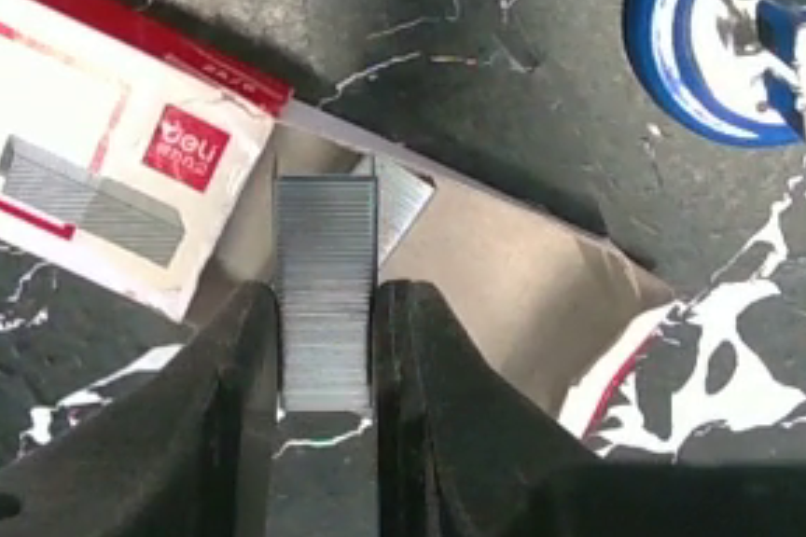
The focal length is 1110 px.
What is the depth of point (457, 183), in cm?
17.0
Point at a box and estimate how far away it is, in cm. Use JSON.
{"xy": [6, 96], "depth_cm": 15.5}
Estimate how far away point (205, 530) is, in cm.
7.5
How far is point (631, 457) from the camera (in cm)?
18.8
